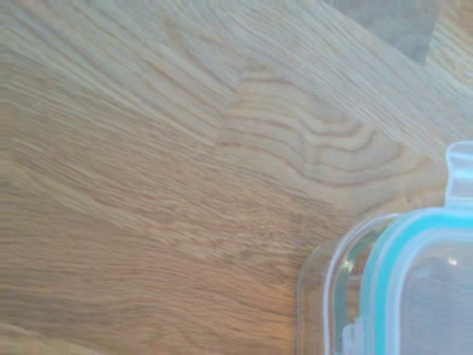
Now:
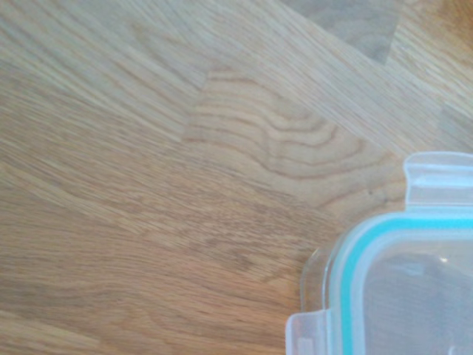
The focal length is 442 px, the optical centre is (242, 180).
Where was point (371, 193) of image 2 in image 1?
[409, 201]
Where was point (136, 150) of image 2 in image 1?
[167, 155]
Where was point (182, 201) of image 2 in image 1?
[215, 210]
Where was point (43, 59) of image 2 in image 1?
[71, 56]
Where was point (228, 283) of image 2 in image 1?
[262, 298]
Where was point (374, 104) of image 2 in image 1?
[413, 107]
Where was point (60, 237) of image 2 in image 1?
[88, 249]
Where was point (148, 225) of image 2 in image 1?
[179, 235]
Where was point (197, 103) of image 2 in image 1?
[231, 105]
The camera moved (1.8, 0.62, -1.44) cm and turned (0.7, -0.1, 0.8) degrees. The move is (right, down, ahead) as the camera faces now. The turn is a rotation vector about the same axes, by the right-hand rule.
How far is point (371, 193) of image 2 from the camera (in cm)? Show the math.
Match in image 1: (409, 201)
Lens distortion: small
Without the rotation = (409, 201) rotated by (-0.7, 0.1, -0.8) degrees = (410, 204)
Disparity in x = 410 - 371 = 39 px
Pixels from centre = 410 - 242 = 168 px
Depth = (focal length * move right - pixels from centre * move ahead) / disparity = (442 * 1.8 - 168 * (-1.44)) / 39 = (795.6 - (-241.92)) / 39 = 1037.52 / 39 = 26.6 cm
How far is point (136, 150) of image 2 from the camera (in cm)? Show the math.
Match in image 1: (167, 155)
Lens distortion: small
Without the rotation = (167, 155) rotated by (-0.7, 0.1, -0.8) degrees = (168, 161)
Disparity in x = 168 - 136 = 32 px
Pixels from centre = 168 - 242 = -74 px
Depth = (focal length * move right - pixels from centre * move ahead) / disparity = (442 * 1.8 - (-74) * (-1.44)) / 32 = (795.6 - 106.56) / 32 = 689.04 / 32 = 21.5 cm
